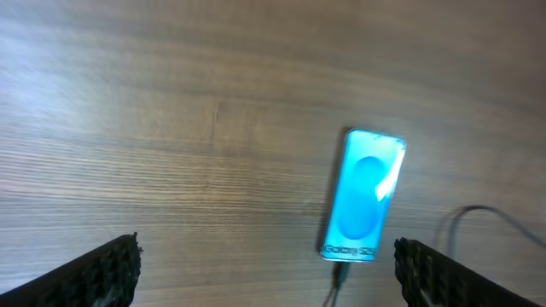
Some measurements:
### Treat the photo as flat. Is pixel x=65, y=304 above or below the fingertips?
below

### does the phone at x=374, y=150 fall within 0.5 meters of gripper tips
yep

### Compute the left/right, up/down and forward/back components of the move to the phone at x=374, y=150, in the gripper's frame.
right: 0.108 meters, down: 0.053 meters, forward: 0.196 meters

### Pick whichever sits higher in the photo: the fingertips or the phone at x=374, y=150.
the phone at x=374, y=150

